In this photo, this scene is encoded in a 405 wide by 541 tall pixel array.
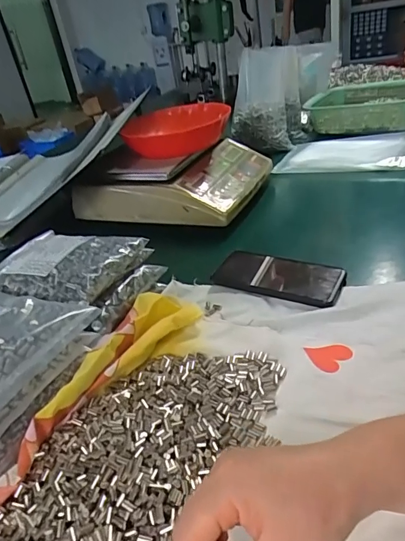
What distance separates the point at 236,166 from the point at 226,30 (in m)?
0.847

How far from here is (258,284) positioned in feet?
1.769

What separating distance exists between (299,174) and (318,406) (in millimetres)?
600

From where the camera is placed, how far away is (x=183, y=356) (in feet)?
1.540

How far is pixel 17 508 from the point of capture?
327 mm

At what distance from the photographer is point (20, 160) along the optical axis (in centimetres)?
98.2

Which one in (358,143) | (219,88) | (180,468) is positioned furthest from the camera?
(219,88)

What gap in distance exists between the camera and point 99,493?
1.056ft

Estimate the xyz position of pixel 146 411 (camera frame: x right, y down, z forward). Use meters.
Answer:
(-0.052, 0.130, 0.390)

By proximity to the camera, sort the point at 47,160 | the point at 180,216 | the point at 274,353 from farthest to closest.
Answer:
the point at 47,160 > the point at 180,216 > the point at 274,353

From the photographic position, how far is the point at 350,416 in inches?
14.40

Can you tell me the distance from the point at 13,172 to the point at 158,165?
0.368 metres

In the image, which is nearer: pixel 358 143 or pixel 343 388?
pixel 343 388

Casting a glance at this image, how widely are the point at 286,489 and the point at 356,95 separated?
3.800 ft

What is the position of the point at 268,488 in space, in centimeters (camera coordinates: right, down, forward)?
(3.5, 11.5, 22.4)

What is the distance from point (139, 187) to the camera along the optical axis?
73.1 centimetres

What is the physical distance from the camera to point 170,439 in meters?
0.363

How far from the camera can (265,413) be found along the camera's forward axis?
0.384m

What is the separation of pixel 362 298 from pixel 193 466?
11.03 inches

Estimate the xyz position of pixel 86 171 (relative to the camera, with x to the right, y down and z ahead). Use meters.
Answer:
(-0.204, -0.173, 0.742)

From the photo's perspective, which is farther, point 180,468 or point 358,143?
point 358,143

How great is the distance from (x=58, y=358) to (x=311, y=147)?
0.774 meters

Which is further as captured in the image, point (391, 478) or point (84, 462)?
point (84, 462)
